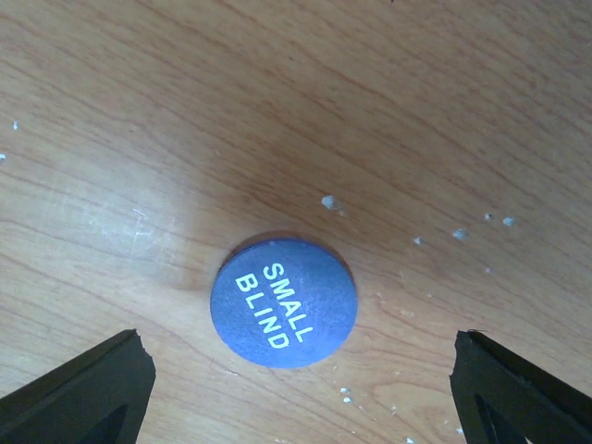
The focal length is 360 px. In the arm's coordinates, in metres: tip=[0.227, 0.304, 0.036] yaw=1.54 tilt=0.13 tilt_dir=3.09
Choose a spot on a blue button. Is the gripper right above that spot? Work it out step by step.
Blue button: pixel (284, 301)
Going straight down, the gripper lands at: (300, 307)
Error right in the picture ≈ -0.005 m
Error up in the picture ≈ 0.002 m
Picture right, in the arm's axes = (cos(yaw), sin(yaw)) = (cos(1.54), sin(1.54)) = (0.031, 1.000)
Picture up, in the arm's axes = (-sin(yaw), cos(yaw)) = (-1.000, 0.031)
Move = error right × picture right + error up × picture up = -0.005 × (0.031, 1.000) + 0.002 × (-1.000, 0.031) = (-0.002, -0.005) m
Target = tip + move = (0.227, 0.304) + (-0.002, -0.005) = (0.225, 0.299) m
Distance to move = √((-0.002)² + (-0.005)²) = 0.005 m
Lined up (within 0.02 m)? 0.005 < 0.02, so yes
